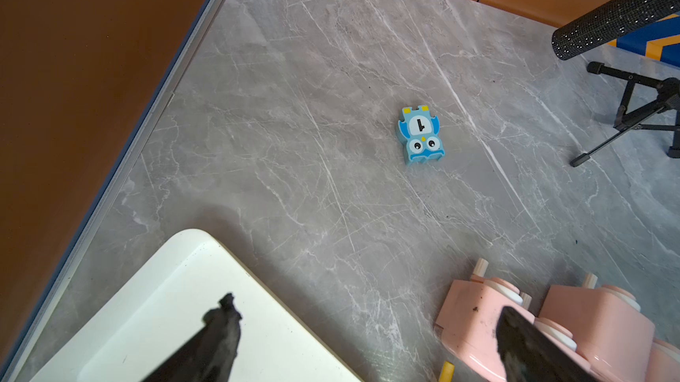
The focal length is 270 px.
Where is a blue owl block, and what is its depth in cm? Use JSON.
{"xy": [416, 127], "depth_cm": 33.9}
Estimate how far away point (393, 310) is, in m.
0.29
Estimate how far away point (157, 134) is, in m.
0.32
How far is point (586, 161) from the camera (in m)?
0.37
